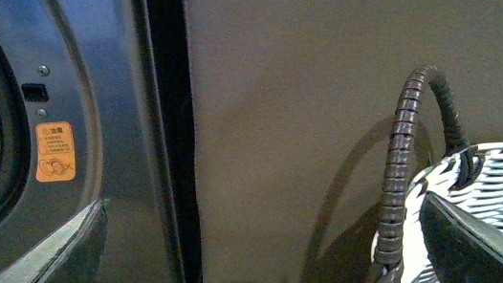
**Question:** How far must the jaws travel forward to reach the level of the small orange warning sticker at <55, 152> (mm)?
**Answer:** Estimated 190 mm.

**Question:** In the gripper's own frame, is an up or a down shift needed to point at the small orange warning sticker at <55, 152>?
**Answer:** You'd move down.

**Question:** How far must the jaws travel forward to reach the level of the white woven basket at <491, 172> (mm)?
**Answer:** Estimated 156 mm.

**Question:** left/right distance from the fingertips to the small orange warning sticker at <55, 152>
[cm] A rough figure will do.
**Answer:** Estimate: 15 cm left.

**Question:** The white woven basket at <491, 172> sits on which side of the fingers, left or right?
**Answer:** Right, that's it.

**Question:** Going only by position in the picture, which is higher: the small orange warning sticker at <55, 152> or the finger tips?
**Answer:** The small orange warning sticker at <55, 152> is higher in the picture.

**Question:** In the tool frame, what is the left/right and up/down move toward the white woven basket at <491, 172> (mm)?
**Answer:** It's 198 mm right and 111 mm down in the gripper's frame.

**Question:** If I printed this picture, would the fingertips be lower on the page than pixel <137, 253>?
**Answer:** No.

